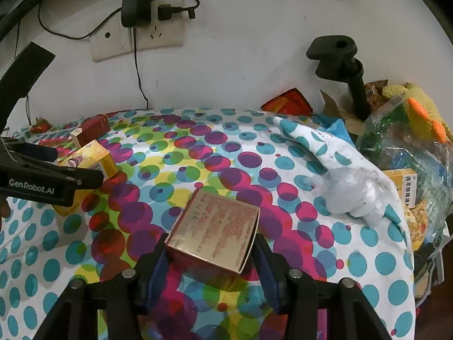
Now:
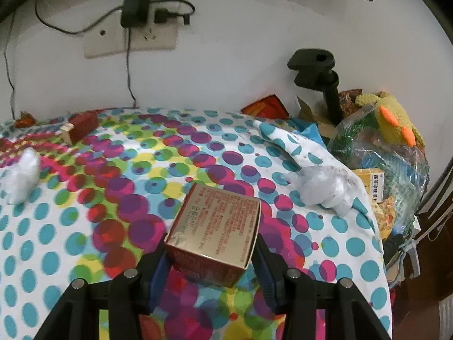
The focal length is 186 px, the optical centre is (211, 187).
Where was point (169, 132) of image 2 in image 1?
[182, 133]
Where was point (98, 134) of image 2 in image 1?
[108, 137]
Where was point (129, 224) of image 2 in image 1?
[130, 234]
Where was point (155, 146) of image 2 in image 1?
[165, 148]
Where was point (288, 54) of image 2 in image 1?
[306, 44]
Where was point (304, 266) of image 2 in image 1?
hidden
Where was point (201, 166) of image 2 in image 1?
[213, 169]
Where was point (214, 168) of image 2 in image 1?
[228, 172]
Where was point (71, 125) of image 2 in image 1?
[80, 130]
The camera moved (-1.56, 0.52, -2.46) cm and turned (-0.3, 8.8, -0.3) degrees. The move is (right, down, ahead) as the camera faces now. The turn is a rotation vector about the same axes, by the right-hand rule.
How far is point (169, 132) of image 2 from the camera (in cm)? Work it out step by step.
Match in image 1: (182, 133)
Lens distortion: small
Corrected for the turn = (182, 133) rotated by (0.3, -8.8, 0.3) degrees = (152, 130)
Parallax in x = 152 - 169 = -17 px
Pixels from centre = 152 - 211 = -59 px
Depth = (focal length * move right - pixels from centre * move ahead) / parallax = (186 * (-1.56) - (-59) * (-2.46)) / (-17) = (-290.16 - 145.14) / (-17) = -435.3 / (-17) = 25.6 cm
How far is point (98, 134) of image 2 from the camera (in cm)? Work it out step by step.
Match in image 1: (108, 137)
Lens distortion: too large to triangulate
Depth by eye: about 24.7 cm
